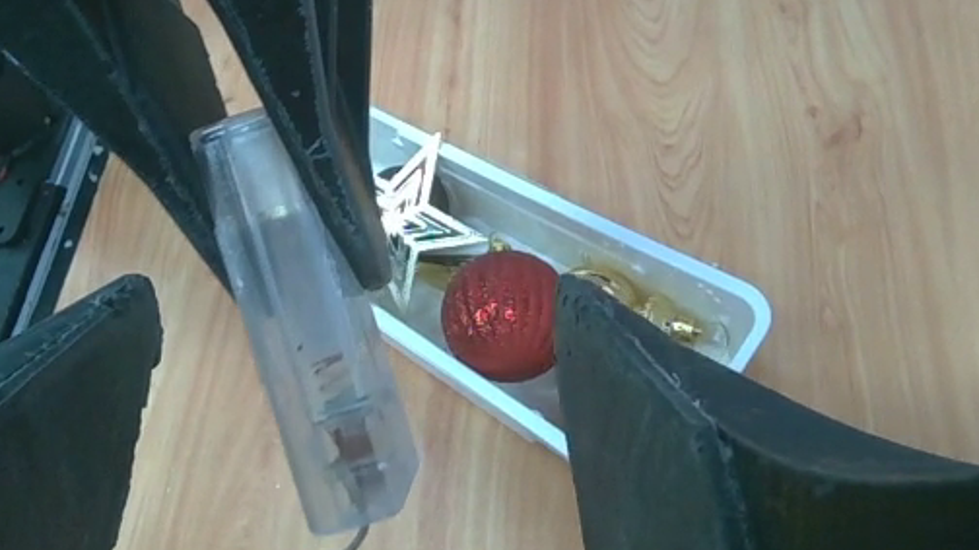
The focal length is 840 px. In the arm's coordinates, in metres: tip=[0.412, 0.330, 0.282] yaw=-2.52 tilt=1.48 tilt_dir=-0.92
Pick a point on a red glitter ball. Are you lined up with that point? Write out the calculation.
Red glitter ball: at (500, 294)
Spot straight below the gripper: (346, 302)
Error right in the picture ≈ 0.004 m
Error up in the picture ≈ 0.097 m
Picture right, in the arm's axes = (cos(yaw), sin(yaw)) = (cos(-2.52), sin(-2.52)) = (-0.813, -0.582)
Picture up, in the arm's axes = (-sin(yaw), cos(yaw)) = (0.582, -0.813)
Move = error right · picture right + error up · picture up = 0.004 · (-0.813, -0.582) + 0.097 · (0.582, -0.813) = (0.053, -0.081) m
Goal = tip + move = (0.412, 0.330) + (0.053, -0.081) = (0.465, 0.249) m
Distance to move = √(0.053² + (-0.081)²) = 0.097 m
Lined up (within 0.02 m)? 0.097 ≥ 0.02, so no
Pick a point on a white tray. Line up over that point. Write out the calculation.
White tray: at (500, 205)
Spot straight below the gripper: (346, 302)
Error right in the picture ≈ 0.004 m
Error up in the picture ≈ 0.167 m
Picture right, in the arm's axes = (cos(yaw), sin(yaw)) = (cos(-2.52), sin(-2.52)) = (-0.813, -0.582)
Picture up, in the arm's axes = (-sin(yaw), cos(yaw)) = (0.582, -0.813)
Move = error right · picture right + error up · picture up = 0.004 · (-0.813, -0.582) + 0.167 · (0.582, -0.813) = (0.094, -0.138) m
Goal = tip + move = (0.412, 0.330) + (0.094, -0.138) = (0.506, 0.192) m
Distance to move = √(0.094² + (-0.138)²) = 0.167 m
Lined up before moving (within 0.02 m)? 0.167 ≥ 0.02, so no
